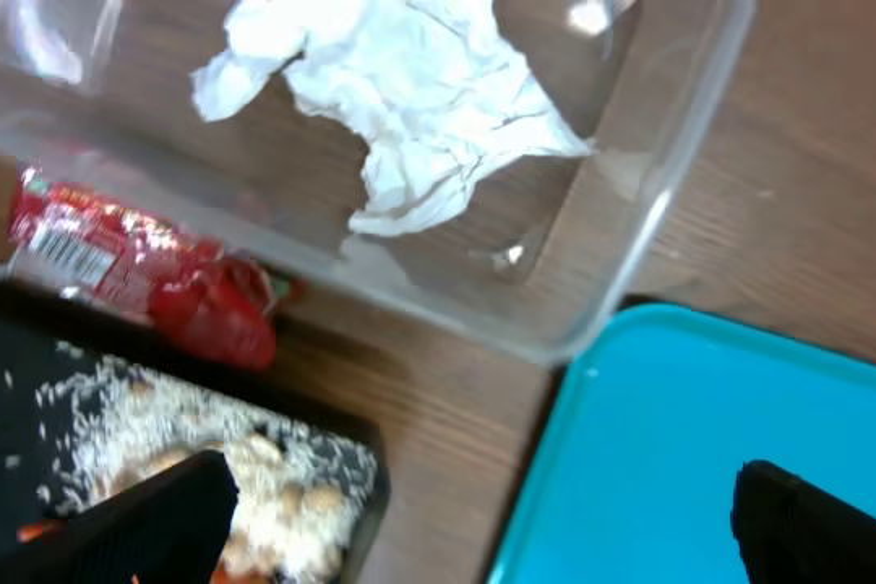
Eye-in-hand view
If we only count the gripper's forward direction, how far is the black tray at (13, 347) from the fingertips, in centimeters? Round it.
Close to 16 centimeters.

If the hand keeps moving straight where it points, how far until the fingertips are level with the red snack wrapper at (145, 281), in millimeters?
Estimated 158 millimeters.

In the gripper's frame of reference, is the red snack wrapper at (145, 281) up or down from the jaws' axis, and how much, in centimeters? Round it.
Move the gripper 3 centimeters down.

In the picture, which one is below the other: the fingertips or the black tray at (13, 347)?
In the picture, the fingertips are below the black tray at (13, 347).

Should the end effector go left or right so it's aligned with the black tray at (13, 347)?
Confirmed: left.

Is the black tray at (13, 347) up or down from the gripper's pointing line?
It's down.

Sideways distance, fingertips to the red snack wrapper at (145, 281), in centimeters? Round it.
Just about 16 centimeters left.

